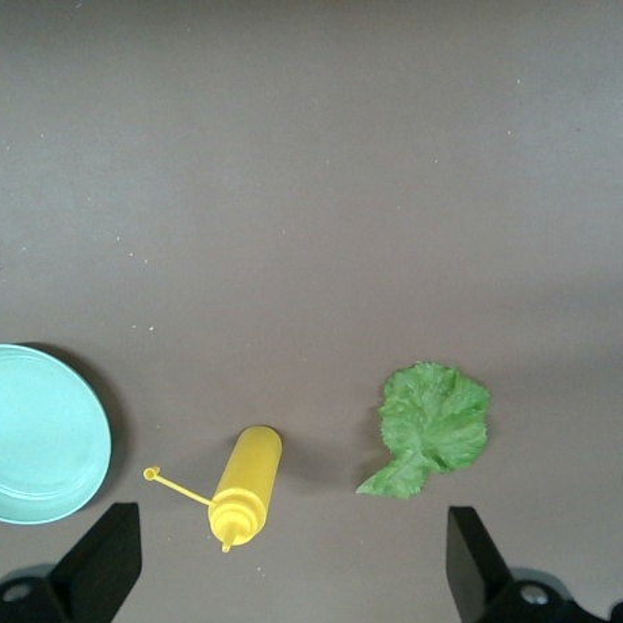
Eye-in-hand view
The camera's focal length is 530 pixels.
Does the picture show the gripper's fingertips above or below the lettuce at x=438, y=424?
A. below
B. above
A
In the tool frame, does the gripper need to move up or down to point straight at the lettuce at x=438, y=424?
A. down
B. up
A
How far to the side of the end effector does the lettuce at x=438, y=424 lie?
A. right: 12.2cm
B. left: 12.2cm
A
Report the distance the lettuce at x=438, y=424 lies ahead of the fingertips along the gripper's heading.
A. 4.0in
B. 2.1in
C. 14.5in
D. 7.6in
C
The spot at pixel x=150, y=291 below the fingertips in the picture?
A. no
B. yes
A
